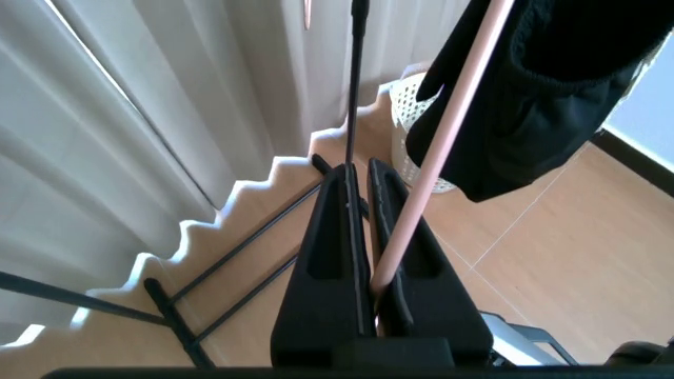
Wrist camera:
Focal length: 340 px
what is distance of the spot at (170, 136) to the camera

84 centimetres.

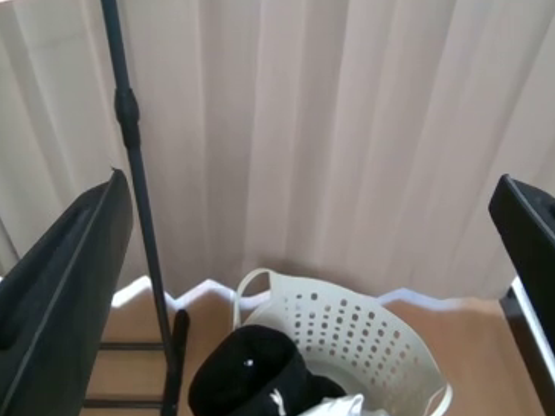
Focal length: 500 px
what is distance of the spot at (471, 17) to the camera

88 centimetres.

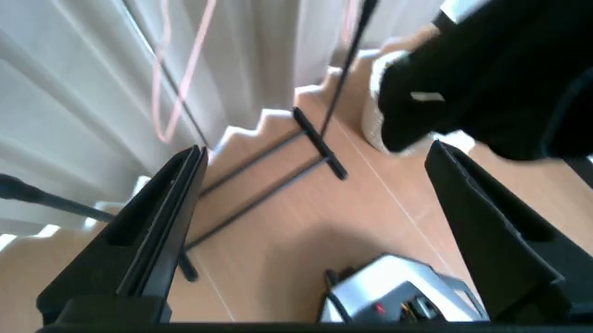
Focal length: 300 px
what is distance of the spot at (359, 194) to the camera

131 centimetres.

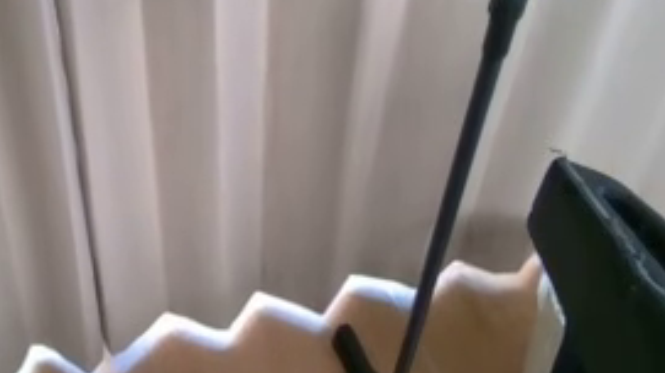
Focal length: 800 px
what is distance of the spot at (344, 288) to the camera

155 centimetres.

